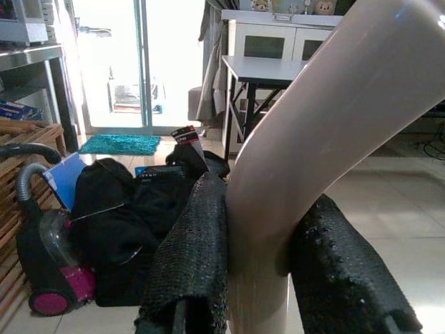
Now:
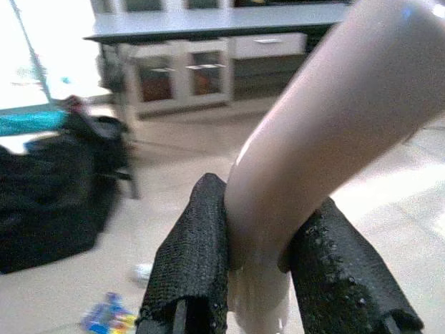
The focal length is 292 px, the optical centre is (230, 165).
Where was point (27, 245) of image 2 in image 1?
[137, 281]
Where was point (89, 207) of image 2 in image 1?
hidden
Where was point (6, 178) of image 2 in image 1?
[132, 207]
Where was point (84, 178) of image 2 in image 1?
hidden
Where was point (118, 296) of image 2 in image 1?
out of view
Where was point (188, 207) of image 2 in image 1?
on the gripper
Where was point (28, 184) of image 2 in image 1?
[151, 216]
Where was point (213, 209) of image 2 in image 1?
on the gripper
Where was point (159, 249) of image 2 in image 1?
on the gripper
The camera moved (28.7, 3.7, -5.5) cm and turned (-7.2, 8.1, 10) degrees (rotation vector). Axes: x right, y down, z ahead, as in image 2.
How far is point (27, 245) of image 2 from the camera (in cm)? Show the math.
Same point in image 1: (137, 281)
Lens distortion: small
Corrected for the turn = (137, 281) rotated by (7.2, -8.1, -10) degrees = (114, 263)
Shift in x = 114 − 27 = 87 px
Pixels from centre = 114 − 230 = -116 px
Depth = (focal length × move right − pixels from centre × move ahead) / shift = (292 × 28.7 − (-116) × (-5.5)) / 87 = (8380.4 − 638) / 87 = 7742.4 / 87 = 89.0 cm
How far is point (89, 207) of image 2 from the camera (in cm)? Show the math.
Same point in image 1: hidden, so can't triangulate
Estimated depth ≈ 92.9 cm
